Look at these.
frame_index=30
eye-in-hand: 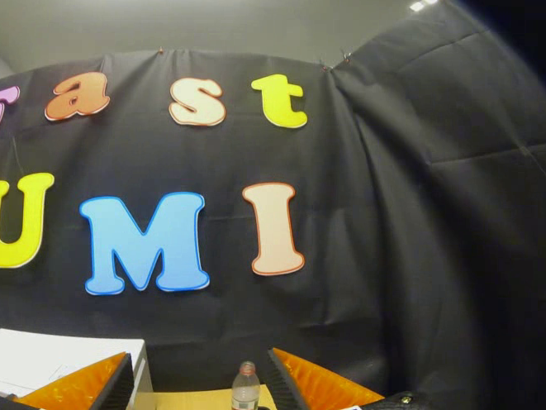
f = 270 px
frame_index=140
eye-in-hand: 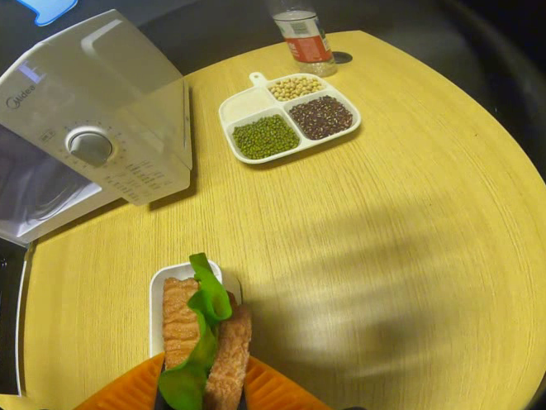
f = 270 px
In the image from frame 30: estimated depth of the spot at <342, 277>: 786 mm.
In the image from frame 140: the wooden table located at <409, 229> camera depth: 206 mm.
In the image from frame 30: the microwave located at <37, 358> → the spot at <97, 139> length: 675 mm.
